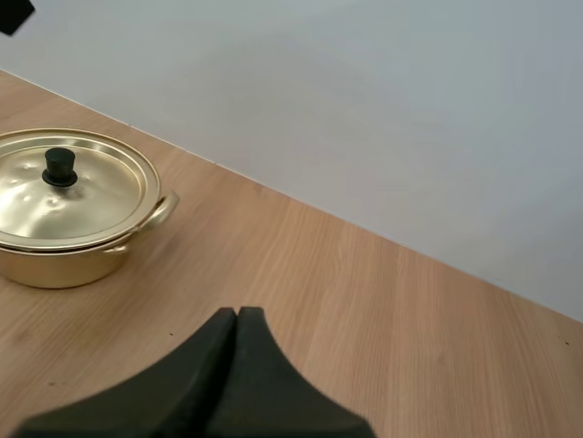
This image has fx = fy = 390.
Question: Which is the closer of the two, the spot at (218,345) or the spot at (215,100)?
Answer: spot at (218,345)

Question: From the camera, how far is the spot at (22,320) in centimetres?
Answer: 31.3

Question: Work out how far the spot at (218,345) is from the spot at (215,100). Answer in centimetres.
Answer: 45.8

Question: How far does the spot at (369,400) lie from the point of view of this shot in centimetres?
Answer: 35.7

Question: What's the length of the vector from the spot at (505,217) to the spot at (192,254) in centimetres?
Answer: 38.4

